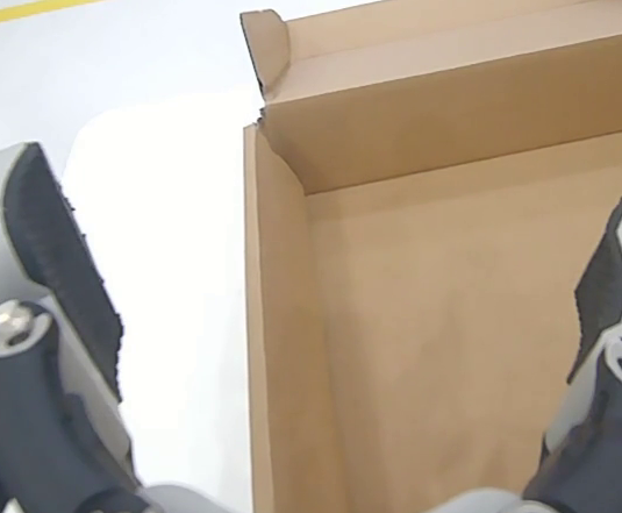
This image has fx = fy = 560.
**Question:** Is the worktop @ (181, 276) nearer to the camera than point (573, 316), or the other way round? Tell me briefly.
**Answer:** Point (573, 316) is in front.

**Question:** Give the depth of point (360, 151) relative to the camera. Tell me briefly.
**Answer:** It's roughly 0.327 metres from the lens.

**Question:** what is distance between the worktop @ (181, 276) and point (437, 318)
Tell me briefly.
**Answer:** approx 0.151 metres

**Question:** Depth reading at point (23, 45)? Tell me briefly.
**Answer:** 1.832 metres from the camera.

